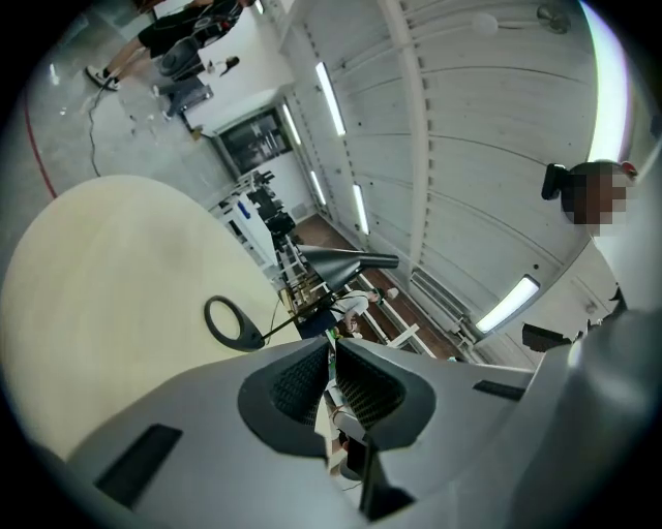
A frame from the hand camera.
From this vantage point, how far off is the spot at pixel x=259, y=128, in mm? Approx. 3860 mm
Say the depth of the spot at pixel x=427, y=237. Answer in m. Approx. 2.294 m
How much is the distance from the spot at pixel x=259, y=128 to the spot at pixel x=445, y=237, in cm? Approx. 595.4 cm
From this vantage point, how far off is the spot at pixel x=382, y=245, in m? Approx. 3.891 m
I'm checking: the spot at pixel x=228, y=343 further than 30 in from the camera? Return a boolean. False
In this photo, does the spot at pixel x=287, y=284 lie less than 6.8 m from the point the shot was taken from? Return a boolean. True
